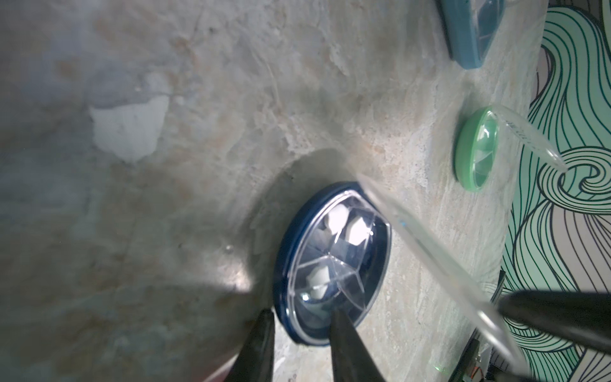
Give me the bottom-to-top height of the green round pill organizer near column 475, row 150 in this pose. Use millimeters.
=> It's 17 millimetres tall.
